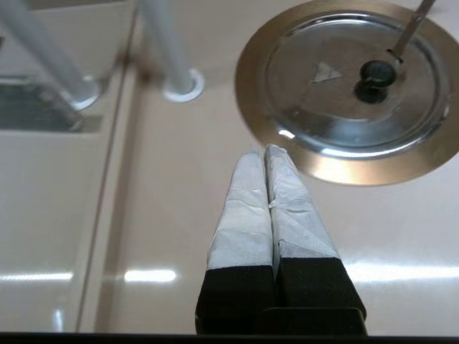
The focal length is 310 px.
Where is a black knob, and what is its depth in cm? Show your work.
Pixel: (378, 73)
Edge pixels: (369, 103), (381, 60)
Size in the image = sqrt((381 - 369)^2 + (103 - 60)^2) = 45 px
Physical size ≈ 5.6 cm
Distance from the camera = focal length * physical size / size in the image = 310 * 5.6 / 45 = 38.6 cm
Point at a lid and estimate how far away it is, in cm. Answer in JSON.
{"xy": [359, 140], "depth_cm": 37.1}
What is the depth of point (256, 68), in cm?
42.7
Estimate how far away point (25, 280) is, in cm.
34.4
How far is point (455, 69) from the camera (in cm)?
39.3
